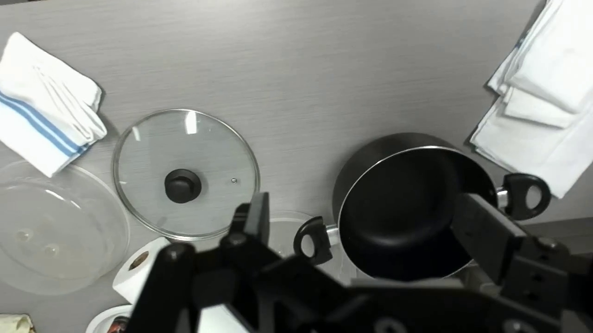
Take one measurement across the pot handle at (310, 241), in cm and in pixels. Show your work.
Actual span ≈ 5.6 cm
Endpoints: (293, 247), (328, 237)
Apparent span = sqrt((328 - 293)^2 + (247 - 237)^2) = 36 px
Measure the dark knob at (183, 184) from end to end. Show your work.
Actual span ≈ 5.5 cm
Endpoints: (164, 188), (200, 182)
Apparent span = sqrt((200 - 164)^2 + (188 - 182)^2) = 36 px
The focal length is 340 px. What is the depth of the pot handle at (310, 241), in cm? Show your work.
Depth = focal length * actual span / apparent span = 340 * 5.6 / 36 = 52.9 cm
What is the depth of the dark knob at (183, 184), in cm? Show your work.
Depth = focal length * actual span / apparent span = 340 * 5.5 / 36 = 51.9 cm
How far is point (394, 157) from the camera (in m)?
0.568
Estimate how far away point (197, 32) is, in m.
0.503
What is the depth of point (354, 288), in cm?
9.5
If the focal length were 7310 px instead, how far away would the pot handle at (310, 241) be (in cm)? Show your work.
Depth = focal length * actual span / apparent span = 7310 * 5.6 / 36 = 1137.1 cm
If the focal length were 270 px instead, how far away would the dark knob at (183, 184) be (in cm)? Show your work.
Depth = focal length * actual span / apparent span = 270 * 5.5 / 36 = 41.2 cm
